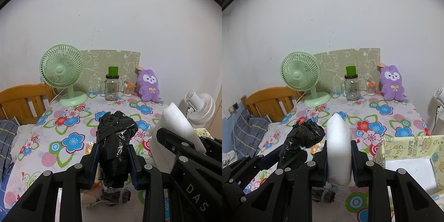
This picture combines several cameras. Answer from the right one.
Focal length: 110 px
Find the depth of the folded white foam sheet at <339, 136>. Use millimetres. roughly 93 millimetres
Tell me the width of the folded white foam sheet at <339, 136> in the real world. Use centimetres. roughly 2.2 centimetres
